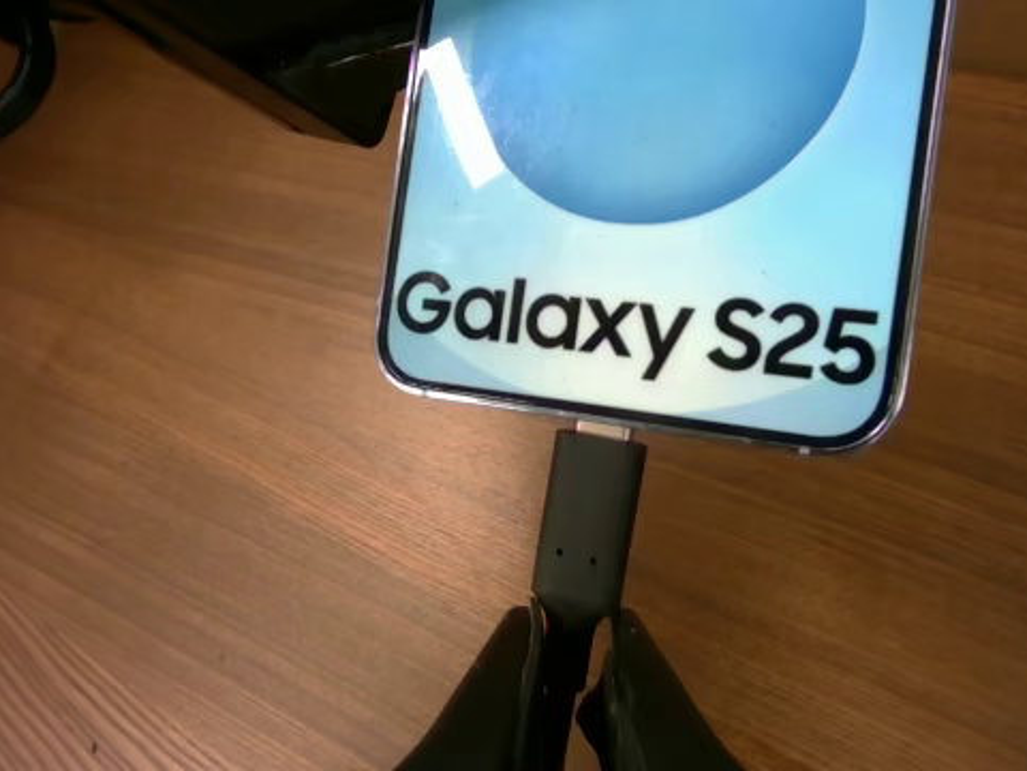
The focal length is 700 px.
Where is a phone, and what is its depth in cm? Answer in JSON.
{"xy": [662, 185], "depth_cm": 8.6}
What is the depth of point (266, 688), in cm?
35.6
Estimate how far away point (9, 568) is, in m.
0.42
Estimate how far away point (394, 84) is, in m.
0.13
